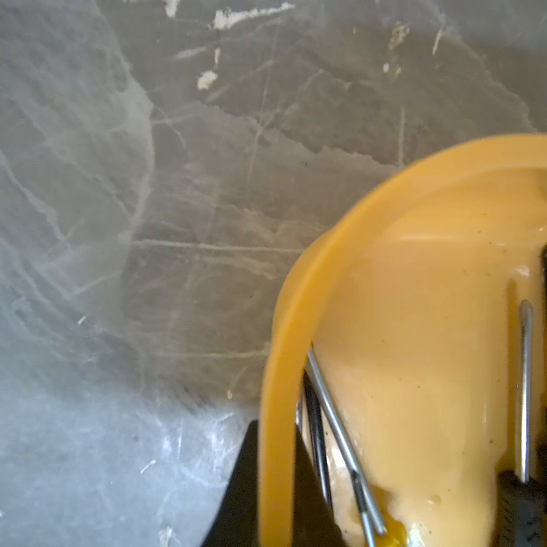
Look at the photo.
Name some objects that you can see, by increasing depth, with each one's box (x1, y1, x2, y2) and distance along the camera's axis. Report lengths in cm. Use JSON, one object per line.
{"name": "silver metal rod", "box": [308, 347, 386, 536], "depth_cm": 11.4}
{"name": "black screwdriver", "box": [496, 300, 545, 547], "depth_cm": 12.3}
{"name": "silver metal rod", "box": [516, 300, 533, 483], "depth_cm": 12.6}

